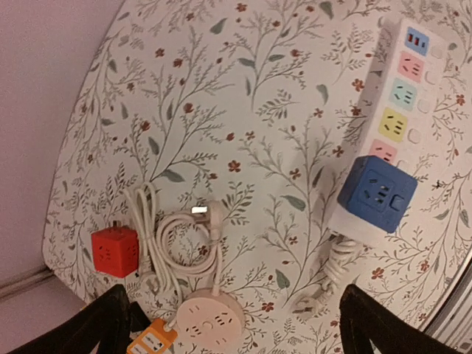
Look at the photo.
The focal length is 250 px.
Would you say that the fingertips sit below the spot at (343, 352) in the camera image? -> No.
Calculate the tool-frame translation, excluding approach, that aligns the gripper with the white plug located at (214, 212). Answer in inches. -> Left: 1.0 inches, down: 3.3 inches.
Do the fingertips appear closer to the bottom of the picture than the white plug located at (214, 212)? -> Yes.
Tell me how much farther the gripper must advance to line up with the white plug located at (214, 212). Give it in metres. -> About 0.196 metres.
